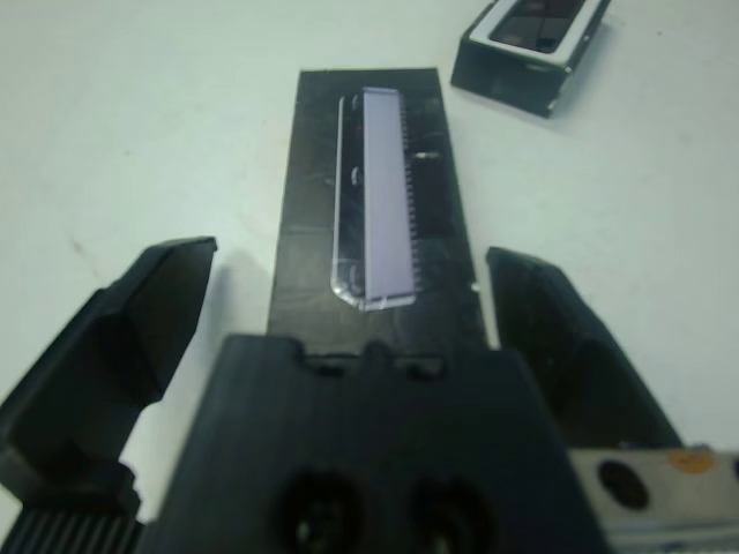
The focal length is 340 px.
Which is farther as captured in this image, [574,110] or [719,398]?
[574,110]

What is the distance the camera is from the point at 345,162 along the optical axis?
115 mm

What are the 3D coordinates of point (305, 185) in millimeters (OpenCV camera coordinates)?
(-15, -31, 111)

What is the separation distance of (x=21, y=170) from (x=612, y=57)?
1.010 ft

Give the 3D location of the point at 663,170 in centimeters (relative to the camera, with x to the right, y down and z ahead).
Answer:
(13.4, -4.7, 14.3)

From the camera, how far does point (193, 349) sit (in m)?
0.117

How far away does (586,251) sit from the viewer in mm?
127

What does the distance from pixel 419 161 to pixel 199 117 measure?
12.0 cm

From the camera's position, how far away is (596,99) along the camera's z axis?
0.166 meters

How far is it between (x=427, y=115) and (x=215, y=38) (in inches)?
6.20

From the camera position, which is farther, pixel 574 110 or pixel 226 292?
pixel 574 110

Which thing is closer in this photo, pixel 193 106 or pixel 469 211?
pixel 469 211

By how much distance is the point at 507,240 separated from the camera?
0.429ft

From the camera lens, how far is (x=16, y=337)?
12.0cm

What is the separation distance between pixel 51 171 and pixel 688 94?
0.315m

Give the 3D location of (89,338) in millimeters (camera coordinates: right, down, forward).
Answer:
(-51, 12, 66)

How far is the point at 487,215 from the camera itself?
13.6cm

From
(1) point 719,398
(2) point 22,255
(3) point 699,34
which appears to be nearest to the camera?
(1) point 719,398

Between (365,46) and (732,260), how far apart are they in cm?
19.6

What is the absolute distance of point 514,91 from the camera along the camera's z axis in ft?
0.522

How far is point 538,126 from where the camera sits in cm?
15.8

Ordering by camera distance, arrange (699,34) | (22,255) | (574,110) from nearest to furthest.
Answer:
1. (22,255)
2. (574,110)
3. (699,34)

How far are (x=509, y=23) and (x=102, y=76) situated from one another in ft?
0.718
